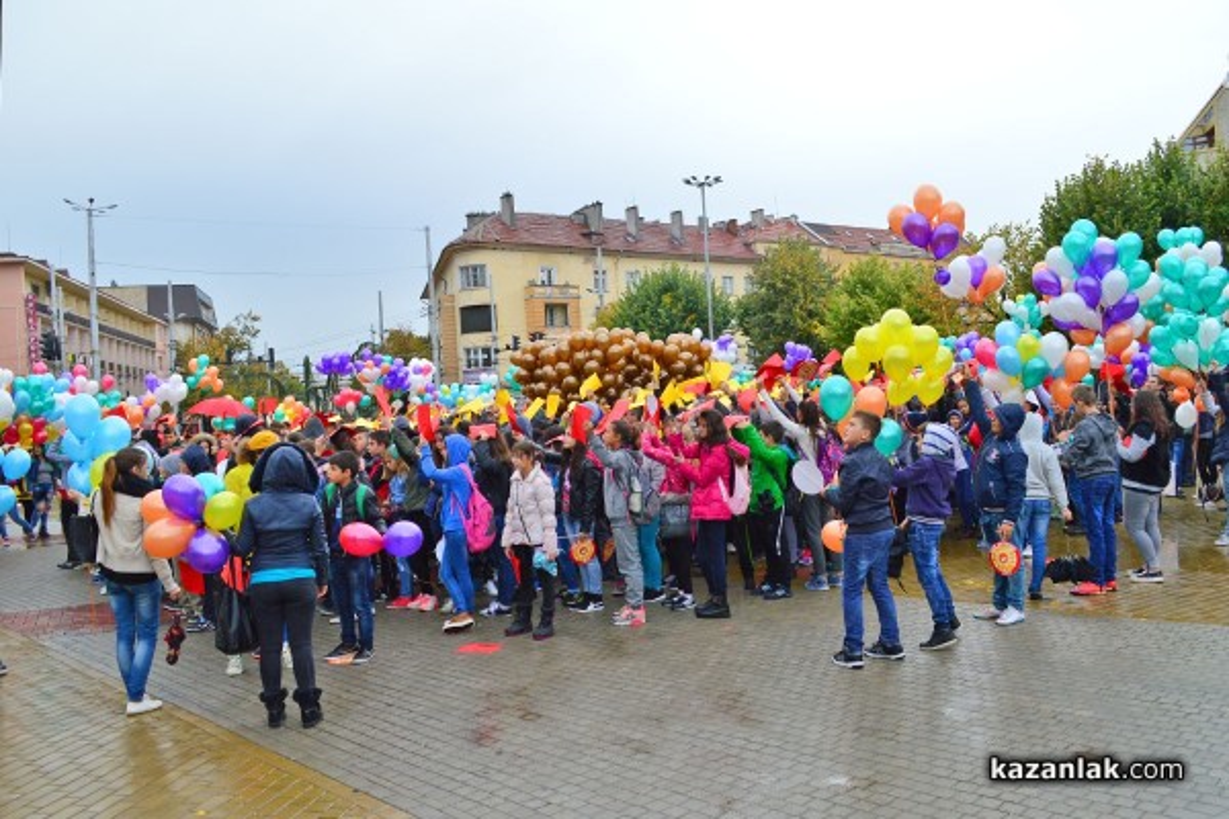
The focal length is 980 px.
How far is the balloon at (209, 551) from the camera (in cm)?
603.5
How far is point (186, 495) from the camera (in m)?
6.004
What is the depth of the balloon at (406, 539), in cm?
671.9
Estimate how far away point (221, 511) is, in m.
5.996
